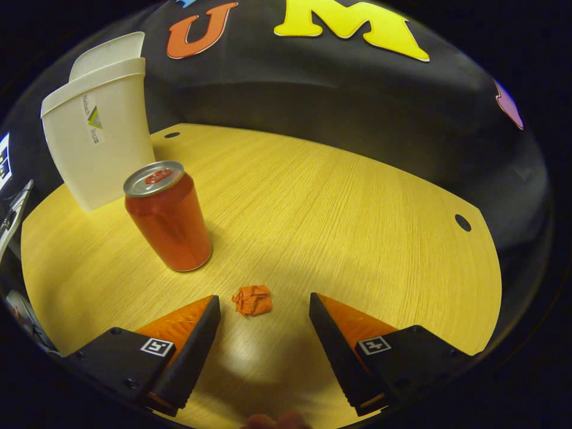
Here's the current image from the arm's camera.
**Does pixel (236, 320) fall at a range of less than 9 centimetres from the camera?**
No.

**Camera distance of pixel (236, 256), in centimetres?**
20.2 centimetres.

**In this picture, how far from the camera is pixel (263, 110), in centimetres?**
45.7 centimetres.

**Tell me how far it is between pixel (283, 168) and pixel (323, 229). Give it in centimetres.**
17.5 centimetres.

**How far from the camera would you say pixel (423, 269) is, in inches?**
8.2 inches.

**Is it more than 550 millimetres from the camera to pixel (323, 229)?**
No.

